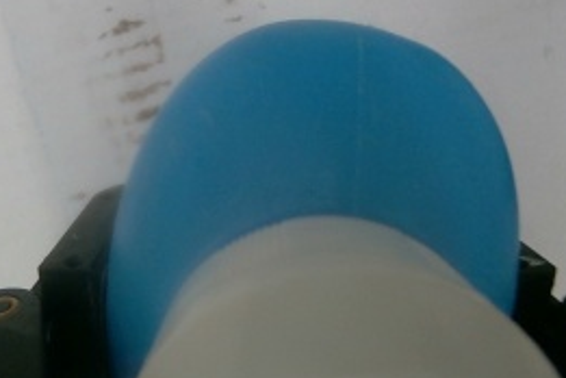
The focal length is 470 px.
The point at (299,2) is 0.000 meters above the table.
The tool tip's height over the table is 0.137 meters.
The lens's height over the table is 0.246 meters.
